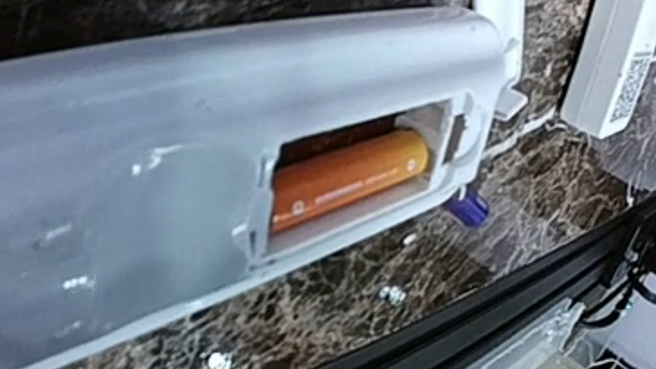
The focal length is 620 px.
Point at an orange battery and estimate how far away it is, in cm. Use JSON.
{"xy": [345, 175], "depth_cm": 11.3}
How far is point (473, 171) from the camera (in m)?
0.14
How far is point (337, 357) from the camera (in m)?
0.19
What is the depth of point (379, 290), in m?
0.19
